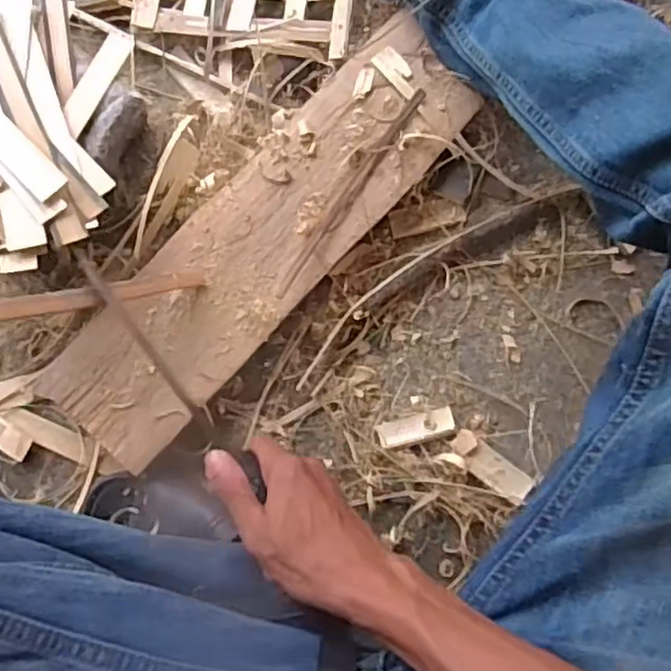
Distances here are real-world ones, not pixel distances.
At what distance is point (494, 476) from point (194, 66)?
1.598 ft

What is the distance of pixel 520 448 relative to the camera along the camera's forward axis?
637 mm

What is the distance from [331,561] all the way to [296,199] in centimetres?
31.2

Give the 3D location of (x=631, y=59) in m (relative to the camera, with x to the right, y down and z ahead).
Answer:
(0.206, -0.193, 0.451)

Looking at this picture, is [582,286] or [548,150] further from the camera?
[582,286]

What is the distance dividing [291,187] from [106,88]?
0.619 feet

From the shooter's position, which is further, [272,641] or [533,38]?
[533,38]

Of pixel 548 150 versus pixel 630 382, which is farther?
pixel 548 150

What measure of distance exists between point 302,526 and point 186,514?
7.23 inches

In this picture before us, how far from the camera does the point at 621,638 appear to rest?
399 mm

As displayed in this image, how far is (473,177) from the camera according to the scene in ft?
2.108

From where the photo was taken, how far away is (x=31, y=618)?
36.2 centimetres

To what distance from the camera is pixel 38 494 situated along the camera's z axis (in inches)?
25.48

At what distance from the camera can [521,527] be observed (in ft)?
1.461

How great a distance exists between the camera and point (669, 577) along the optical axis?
39.3cm

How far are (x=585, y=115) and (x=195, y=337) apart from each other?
0.371 meters

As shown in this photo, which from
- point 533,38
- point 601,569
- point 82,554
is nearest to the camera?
point 601,569

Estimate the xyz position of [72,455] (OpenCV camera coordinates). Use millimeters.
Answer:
(-246, 107, 649)

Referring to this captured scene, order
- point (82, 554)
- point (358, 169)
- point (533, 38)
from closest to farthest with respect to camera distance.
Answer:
point (82, 554) → point (533, 38) → point (358, 169)

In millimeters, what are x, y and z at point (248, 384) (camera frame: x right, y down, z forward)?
(-82, 42, 651)

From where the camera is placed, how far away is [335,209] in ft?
1.992

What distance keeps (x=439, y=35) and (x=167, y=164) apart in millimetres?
283

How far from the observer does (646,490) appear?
396 mm
